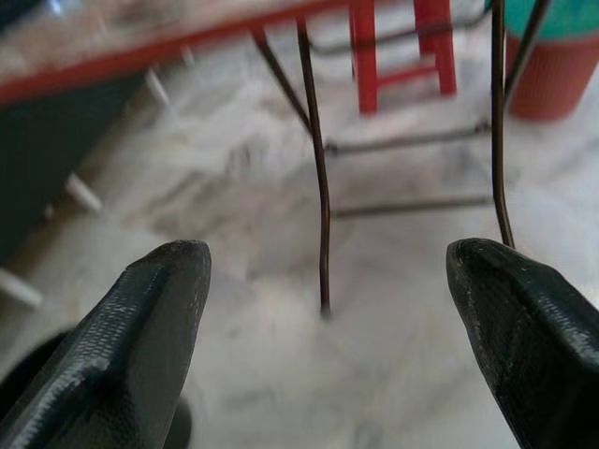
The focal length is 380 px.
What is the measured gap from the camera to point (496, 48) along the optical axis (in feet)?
2.272

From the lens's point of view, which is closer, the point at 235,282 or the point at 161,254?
the point at 161,254

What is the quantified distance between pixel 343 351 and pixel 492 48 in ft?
2.220

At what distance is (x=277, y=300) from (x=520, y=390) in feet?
2.967

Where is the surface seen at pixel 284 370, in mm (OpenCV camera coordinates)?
(-40, 327, 848)

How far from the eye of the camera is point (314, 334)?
878 mm

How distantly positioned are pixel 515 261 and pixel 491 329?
0.015 m

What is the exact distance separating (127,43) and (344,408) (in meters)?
0.748

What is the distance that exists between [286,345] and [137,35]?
2.393 ft

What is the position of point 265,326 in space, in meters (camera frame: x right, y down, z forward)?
(-0.091, 0.248, 0.920)

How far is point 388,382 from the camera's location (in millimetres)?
791

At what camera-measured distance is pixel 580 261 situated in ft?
2.700

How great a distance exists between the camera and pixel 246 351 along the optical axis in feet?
2.940

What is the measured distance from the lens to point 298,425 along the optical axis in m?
0.783

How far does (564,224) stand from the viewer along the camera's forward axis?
876 mm

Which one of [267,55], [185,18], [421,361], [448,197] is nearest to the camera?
[185,18]

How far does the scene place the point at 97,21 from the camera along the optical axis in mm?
351

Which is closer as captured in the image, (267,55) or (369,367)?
(267,55)

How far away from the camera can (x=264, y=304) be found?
95.8 centimetres

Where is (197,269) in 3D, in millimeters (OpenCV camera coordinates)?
(-25, 11, 90)

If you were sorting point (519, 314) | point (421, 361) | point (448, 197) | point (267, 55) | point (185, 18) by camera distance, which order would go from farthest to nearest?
point (448, 197), point (421, 361), point (267, 55), point (185, 18), point (519, 314)

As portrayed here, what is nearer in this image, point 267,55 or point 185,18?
point 185,18

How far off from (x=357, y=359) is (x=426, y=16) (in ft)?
2.596
